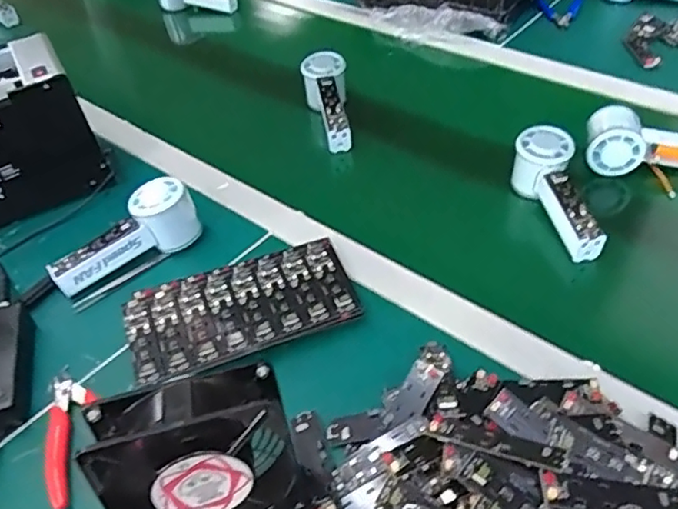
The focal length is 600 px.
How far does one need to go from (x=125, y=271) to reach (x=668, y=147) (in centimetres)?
60.1

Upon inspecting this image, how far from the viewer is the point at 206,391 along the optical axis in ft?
1.22

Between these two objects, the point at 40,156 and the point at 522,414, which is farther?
the point at 40,156

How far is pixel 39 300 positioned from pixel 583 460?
500mm

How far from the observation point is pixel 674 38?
2.813ft

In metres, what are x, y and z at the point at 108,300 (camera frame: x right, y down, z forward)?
(-0.225, 0.045, 0.585)

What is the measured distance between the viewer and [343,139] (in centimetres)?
73.0

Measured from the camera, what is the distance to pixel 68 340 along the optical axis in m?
0.56

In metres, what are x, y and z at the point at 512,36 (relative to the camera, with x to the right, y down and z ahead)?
(0.270, -0.340, 0.931)

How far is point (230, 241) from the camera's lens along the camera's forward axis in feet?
2.07

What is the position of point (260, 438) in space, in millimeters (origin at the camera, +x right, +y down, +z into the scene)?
(-56, 132, 429)

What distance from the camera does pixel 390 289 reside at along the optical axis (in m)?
0.58

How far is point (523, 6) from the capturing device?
0.94 metres

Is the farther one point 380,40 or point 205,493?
point 380,40

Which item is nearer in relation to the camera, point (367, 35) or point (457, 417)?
point (457, 417)

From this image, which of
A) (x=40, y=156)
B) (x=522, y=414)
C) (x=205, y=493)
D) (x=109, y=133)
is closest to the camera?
(x=205, y=493)

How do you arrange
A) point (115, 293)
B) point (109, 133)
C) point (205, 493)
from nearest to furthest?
point (205, 493), point (115, 293), point (109, 133)

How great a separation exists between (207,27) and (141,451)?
962mm

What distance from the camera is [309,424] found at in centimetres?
46.7

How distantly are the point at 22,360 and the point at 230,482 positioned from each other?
0.26 m

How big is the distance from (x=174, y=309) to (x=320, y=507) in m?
0.23

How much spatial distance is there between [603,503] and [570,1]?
0.86 metres

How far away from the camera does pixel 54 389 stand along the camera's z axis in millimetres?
510
